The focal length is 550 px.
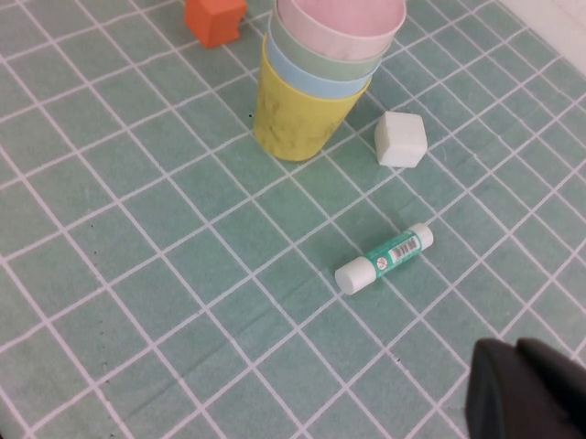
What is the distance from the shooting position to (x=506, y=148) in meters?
0.511

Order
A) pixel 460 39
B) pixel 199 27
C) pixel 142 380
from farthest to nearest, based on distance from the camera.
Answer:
pixel 460 39
pixel 199 27
pixel 142 380

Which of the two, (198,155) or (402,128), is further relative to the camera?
(402,128)

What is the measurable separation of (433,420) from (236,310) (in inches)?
5.81

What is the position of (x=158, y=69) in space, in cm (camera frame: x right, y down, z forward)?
(-10.3, -12.7, 44.8)

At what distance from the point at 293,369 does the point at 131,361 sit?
3.96 inches

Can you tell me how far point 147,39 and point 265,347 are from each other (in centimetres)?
27.4

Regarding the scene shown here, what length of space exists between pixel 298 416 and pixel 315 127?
0.192 meters

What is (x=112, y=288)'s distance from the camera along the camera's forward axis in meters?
0.351

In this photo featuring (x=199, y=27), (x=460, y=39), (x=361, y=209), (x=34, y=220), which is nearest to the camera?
(x=34, y=220)

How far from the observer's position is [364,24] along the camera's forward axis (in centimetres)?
31.1

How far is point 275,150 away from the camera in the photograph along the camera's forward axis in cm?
42.1

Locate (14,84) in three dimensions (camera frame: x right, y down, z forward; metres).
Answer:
(-0.197, -0.104, 0.405)

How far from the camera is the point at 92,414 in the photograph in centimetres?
31.4

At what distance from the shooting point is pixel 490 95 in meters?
0.542

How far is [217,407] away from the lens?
1.092ft

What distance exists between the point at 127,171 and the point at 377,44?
0.193m

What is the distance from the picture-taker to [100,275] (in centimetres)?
35.3

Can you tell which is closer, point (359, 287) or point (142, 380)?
point (142, 380)

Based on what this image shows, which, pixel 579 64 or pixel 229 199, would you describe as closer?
pixel 229 199

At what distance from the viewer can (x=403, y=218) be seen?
440 millimetres

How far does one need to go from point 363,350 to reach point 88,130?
250 millimetres

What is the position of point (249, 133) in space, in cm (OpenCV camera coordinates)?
(-2.9, -7.6, 44.1)
